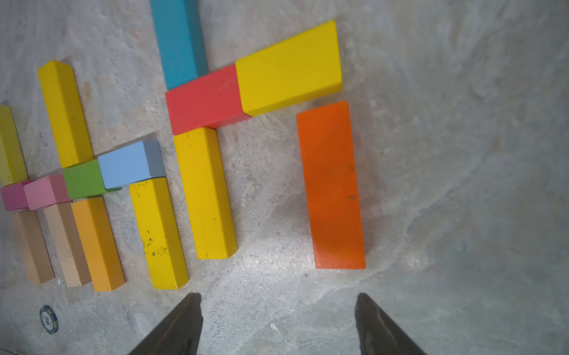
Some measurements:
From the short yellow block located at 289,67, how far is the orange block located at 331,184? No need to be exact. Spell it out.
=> Three inches.
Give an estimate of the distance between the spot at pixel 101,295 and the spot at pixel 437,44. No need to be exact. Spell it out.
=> Fifteen inches.
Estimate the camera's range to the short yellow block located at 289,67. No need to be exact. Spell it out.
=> Five inches.
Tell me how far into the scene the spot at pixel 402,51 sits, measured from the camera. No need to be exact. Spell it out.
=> Four inches.
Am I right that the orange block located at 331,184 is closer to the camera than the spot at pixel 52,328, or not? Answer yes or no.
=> Yes.
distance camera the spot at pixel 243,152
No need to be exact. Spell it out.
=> Six inches.
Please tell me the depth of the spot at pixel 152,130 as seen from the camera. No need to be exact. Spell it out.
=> Seven inches.
